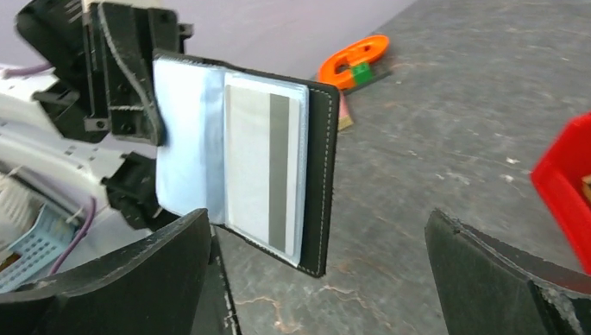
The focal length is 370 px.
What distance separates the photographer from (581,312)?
2.22 inches

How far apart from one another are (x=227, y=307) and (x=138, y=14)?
33.1 centimetres

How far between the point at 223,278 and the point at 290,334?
0.149 meters

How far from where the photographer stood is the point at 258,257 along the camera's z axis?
1.600 ft

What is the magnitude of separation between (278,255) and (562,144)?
256 mm

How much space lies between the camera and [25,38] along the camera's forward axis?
34.2cm

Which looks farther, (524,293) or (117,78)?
(117,78)

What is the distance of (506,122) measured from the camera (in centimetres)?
42.3

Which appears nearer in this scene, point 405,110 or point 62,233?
point 405,110

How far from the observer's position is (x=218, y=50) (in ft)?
2.598

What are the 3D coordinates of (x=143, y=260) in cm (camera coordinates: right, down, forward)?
(-3.8, 2.3, 9.5)

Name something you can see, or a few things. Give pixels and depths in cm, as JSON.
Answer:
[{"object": "greyish-white credit card", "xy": [264, 167], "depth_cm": 19.7}]

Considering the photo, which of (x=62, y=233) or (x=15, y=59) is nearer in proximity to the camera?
(x=15, y=59)

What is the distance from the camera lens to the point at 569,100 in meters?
0.396

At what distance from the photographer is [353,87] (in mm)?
656

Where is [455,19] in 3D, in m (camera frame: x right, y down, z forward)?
(0.287, -0.266, 0.652)

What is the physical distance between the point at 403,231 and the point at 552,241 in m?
0.139

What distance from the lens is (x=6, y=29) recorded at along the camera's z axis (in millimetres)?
666
